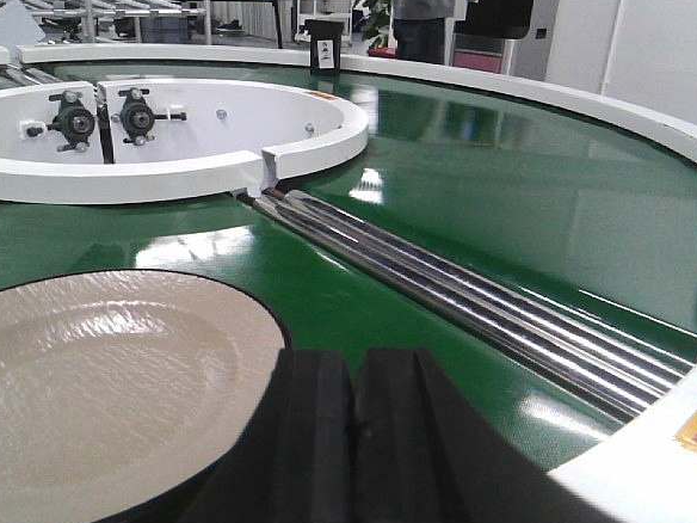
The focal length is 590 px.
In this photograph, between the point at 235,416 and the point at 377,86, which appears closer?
the point at 235,416

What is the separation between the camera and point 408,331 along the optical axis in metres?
0.445

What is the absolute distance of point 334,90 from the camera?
130.7 cm

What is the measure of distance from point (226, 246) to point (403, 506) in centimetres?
50.5

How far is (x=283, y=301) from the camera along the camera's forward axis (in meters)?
0.477

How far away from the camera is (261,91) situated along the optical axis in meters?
1.106

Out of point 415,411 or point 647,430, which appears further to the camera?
point 647,430

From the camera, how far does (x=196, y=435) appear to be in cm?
30.1

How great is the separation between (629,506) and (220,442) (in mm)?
184

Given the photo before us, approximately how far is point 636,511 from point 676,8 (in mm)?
3031

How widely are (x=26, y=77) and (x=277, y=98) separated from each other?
57.5 cm

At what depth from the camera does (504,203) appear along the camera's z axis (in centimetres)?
69.9

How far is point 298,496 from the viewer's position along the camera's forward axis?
0.077 metres

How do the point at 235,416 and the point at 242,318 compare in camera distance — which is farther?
the point at 242,318

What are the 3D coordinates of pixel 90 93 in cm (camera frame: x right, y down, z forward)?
(-45.1, -29.4, 102.4)

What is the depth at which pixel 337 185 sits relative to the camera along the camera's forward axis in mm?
740

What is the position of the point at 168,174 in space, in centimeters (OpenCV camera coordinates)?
(-19.4, -9.4, 63.6)
